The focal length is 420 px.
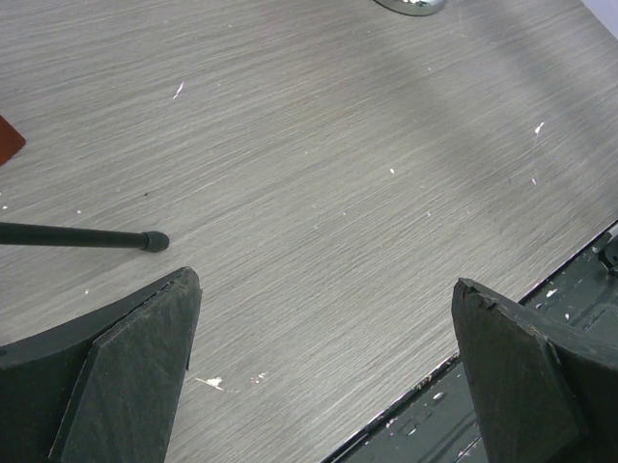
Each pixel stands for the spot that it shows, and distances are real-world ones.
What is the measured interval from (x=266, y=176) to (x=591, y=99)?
49.5 cm

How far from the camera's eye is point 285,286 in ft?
1.258

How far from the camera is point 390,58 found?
523 millimetres

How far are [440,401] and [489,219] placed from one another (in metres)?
0.207

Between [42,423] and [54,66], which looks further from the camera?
[54,66]

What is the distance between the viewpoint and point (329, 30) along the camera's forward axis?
0.520 m

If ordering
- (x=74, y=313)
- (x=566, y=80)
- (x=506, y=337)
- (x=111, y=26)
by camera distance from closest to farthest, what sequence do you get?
(x=506, y=337)
(x=74, y=313)
(x=111, y=26)
(x=566, y=80)

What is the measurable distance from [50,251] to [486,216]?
427 millimetres

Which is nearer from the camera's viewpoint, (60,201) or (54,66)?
(60,201)

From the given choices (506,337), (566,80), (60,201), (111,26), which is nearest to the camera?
(506,337)

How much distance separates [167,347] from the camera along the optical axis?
120mm

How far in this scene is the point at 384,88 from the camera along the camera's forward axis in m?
0.501

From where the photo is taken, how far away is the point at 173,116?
42.9 centimetres

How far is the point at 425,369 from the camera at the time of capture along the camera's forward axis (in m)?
0.377

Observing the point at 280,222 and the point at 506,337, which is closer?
the point at 506,337

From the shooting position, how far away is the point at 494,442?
10.6 centimetres

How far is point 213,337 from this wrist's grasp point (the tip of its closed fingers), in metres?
0.234

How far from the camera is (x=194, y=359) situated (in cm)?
34.6

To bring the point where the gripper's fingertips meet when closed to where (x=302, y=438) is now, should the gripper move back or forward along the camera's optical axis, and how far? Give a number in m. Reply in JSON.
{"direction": "forward", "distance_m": 0.188}

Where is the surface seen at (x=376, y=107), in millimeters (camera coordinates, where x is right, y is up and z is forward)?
(79, 146, 486)

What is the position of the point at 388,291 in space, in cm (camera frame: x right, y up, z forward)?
(7.8, -5.8, 40.1)

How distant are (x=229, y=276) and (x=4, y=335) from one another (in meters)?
0.171

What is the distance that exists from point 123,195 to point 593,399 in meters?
0.392

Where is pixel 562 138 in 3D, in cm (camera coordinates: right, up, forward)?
(33.7, 12.4, 53.1)

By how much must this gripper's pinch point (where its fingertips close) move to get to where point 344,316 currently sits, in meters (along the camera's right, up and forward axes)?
(0.026, -0.060, 0.234)

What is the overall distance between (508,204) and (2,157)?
0.506 metres

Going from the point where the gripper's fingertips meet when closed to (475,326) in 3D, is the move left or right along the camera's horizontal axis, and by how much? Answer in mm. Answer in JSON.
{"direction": "right", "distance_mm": 43}
